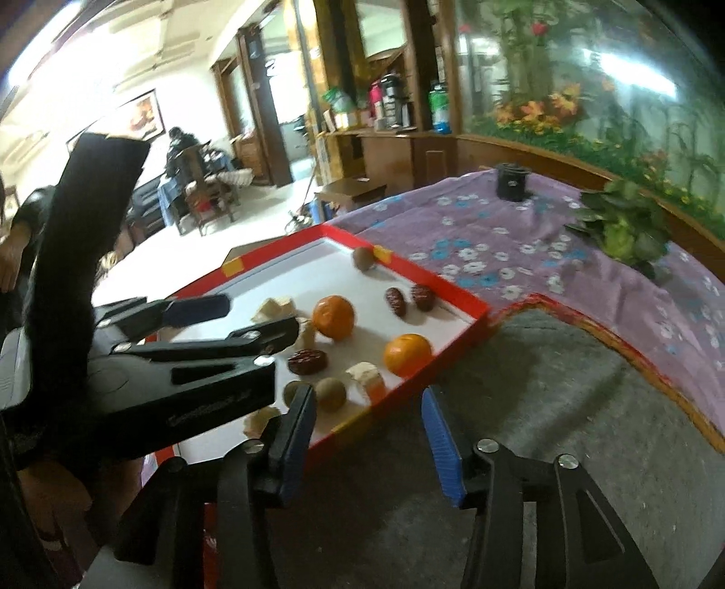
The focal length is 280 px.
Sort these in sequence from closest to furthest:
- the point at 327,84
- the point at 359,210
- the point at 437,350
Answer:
the point at 437,350, the point at 359,210, the point at 327,84

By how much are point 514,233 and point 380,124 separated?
1499mm

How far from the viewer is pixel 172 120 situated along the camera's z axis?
8.725 feet

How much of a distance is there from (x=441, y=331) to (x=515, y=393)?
0.079 meters

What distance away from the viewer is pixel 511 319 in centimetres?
22.1

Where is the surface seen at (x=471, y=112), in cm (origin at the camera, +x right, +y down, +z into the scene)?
(53.9, -107.8, 105.7)

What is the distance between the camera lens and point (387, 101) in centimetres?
136.2

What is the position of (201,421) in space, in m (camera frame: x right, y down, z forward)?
(-0.054, 0.033, 0.077)

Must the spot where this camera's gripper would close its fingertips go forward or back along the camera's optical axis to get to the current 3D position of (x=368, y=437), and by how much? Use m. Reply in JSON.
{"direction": "forward", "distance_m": 0.037}

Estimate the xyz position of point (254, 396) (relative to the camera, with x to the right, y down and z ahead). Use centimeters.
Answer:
(-4.2, 2.8, 9.7)

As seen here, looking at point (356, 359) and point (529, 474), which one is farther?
point (356, 359)

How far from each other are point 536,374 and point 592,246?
0.278 meters

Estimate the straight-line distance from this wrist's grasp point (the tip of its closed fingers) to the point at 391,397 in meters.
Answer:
0.033

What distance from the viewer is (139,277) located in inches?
85.19

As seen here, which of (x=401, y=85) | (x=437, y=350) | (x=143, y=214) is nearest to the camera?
(x=437, y=350)

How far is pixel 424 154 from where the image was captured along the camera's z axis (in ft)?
4.200

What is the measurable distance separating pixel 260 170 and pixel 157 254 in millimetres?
1825

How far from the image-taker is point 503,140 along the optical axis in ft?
3.312

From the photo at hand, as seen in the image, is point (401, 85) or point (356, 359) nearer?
point (356, 359)

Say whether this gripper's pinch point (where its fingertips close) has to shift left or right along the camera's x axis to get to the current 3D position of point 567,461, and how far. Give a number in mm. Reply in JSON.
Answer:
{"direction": "right", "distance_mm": 61}

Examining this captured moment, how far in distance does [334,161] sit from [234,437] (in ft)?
7.154

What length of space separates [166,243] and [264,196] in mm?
1368

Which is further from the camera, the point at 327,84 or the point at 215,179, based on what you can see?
the point at 215,179

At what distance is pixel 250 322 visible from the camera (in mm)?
257

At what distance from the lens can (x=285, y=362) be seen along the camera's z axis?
21.4cm

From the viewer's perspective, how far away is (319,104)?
1552 millimetres

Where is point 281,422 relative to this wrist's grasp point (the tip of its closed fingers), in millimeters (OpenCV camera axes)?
(-29, -3, -42)
